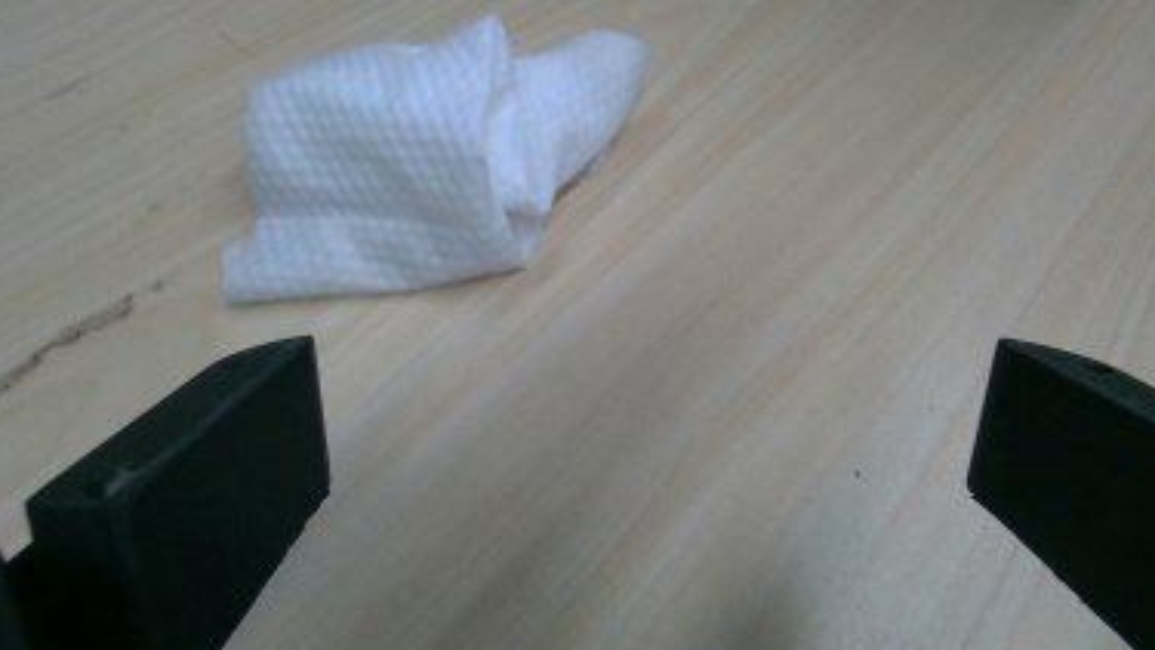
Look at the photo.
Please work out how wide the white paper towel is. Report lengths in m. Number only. 0.056
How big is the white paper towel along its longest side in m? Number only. 0.094
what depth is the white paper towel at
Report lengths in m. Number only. 0.144
